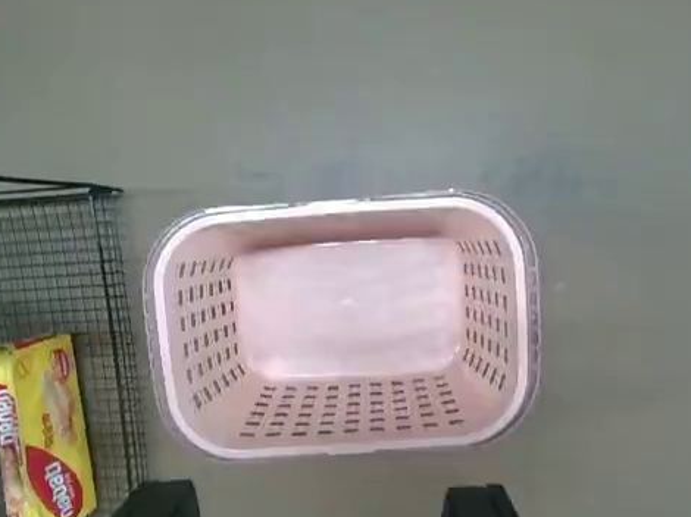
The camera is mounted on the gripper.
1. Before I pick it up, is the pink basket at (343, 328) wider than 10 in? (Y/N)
N
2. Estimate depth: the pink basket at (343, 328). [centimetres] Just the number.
60.3
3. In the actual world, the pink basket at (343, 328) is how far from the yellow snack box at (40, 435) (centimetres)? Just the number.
31.8
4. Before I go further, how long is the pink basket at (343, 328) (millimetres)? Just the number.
297
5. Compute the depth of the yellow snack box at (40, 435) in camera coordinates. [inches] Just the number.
21.8
